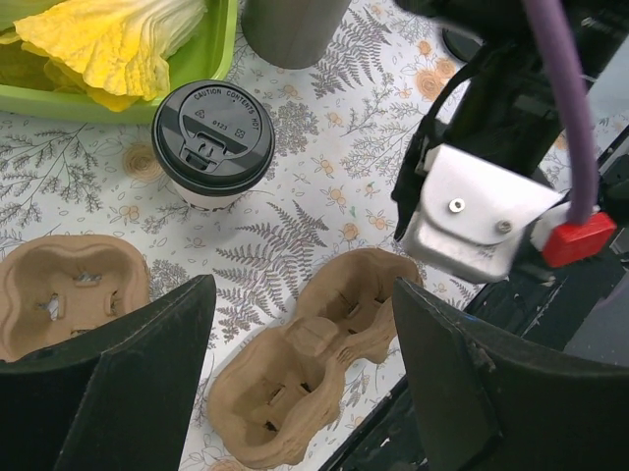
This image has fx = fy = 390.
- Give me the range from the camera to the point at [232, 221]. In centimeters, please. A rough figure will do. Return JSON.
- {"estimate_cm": 39}
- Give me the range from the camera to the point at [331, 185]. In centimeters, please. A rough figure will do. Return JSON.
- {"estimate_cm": 43}
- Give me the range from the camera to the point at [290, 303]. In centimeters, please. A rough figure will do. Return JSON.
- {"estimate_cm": 39}
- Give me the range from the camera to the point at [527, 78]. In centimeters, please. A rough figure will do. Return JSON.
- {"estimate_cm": 18}
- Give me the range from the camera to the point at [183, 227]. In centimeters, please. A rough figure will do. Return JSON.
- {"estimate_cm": 37}
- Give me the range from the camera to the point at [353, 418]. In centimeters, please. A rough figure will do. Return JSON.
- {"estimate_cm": 38}
